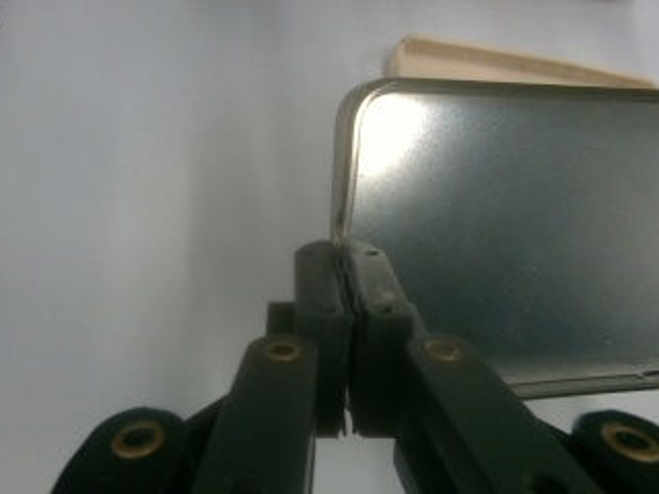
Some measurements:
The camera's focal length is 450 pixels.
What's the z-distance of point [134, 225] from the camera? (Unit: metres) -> 0.181
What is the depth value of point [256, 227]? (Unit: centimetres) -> 19.5
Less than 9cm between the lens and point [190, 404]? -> Nope
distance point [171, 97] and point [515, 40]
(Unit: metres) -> 0.206
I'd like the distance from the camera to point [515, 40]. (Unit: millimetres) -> 277
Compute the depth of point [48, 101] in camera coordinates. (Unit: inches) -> 7.4
